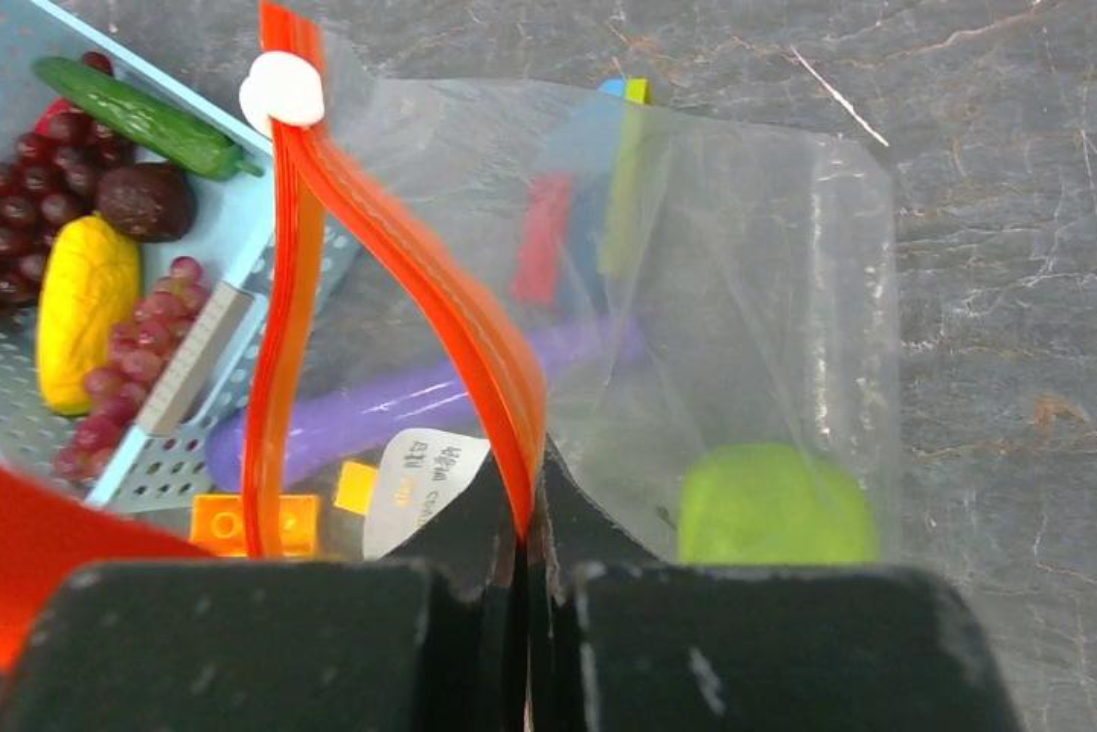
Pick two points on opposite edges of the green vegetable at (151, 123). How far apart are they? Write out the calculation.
True span ≈ 15.0 cm
Edge pixels: (33, 64), (255, 175)
Span in pixels = √((255 - 33)² + (175 - 64)²) = 248 px
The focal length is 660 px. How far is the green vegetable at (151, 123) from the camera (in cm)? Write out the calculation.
Distance = focal length · true span / span in pixels = 660 · 15.0 / 248 = 39.9 cm
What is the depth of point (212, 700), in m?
0.03
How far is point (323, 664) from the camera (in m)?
0.03
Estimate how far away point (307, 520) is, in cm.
34.2
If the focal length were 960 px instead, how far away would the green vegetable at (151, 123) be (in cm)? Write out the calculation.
Distance = focal length · true span / span in pixels = 960 · 15.0 / 248 = 58.1 cm
